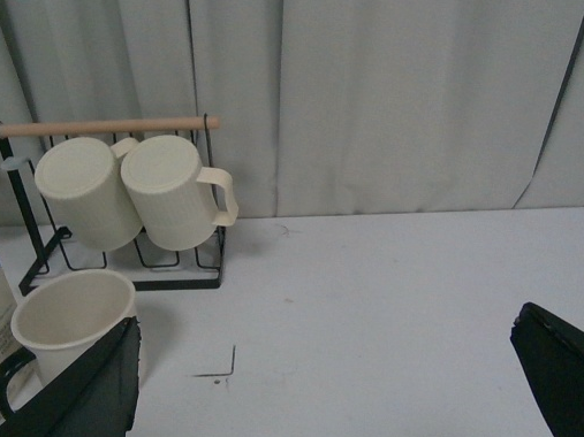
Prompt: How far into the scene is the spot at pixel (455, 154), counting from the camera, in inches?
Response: 23 in

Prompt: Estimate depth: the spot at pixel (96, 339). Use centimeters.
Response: 32 cm

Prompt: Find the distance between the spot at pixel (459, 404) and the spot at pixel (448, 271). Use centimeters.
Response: 19 cm

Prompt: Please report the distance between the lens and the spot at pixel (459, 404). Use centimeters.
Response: 39 cm

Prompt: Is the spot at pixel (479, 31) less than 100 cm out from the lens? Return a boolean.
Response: true

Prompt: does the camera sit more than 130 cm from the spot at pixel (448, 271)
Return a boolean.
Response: false

